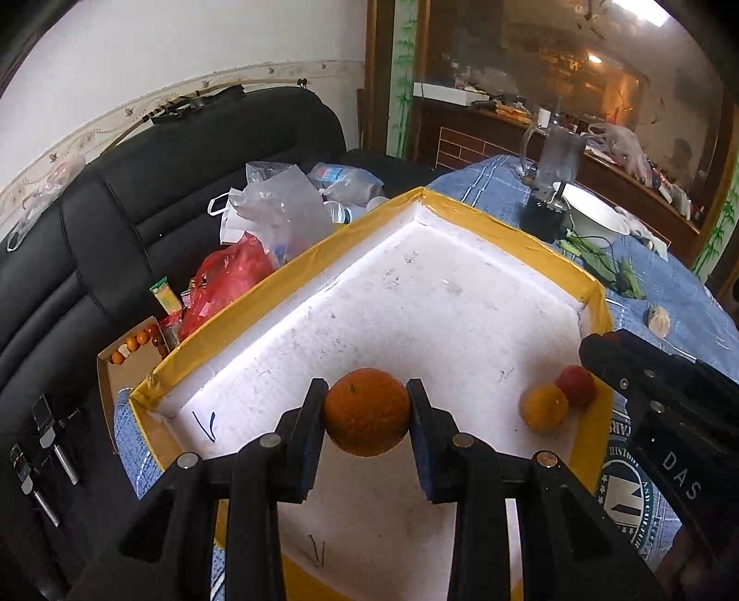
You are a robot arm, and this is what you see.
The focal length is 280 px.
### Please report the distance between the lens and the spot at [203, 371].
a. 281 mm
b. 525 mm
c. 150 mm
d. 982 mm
c

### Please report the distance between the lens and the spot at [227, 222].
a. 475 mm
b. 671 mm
b

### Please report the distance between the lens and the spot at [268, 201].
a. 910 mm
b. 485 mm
b

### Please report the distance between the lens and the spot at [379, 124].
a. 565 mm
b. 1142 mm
b

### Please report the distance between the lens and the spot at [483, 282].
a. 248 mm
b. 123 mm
a

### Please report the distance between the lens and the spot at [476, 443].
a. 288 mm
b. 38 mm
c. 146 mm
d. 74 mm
d

